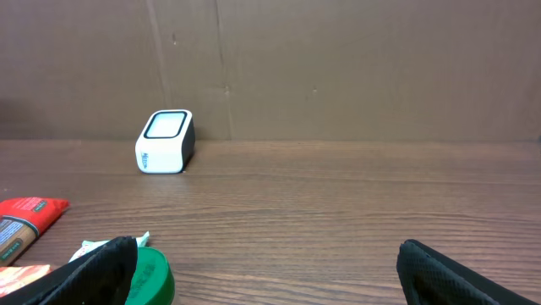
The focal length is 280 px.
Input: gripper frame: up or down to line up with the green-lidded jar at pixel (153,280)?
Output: In the gripper's own frame, the vertical direction toward the green-lidded jar at pixel (153,280) is down.
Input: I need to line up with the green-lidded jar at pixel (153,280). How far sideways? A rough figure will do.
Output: Roughly 87 millimetres left for the green-lidded jar at pixel (153,280).
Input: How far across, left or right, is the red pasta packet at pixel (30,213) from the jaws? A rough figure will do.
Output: Best guess: 327 millimetres left.
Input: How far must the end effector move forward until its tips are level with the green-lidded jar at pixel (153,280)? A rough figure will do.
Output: Close to 75 millimetres.
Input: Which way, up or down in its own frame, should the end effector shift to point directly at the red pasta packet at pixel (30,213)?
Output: To aim directly at the red pasta packet at pixel (30,213), the end effector must shift, in its own frame, down.
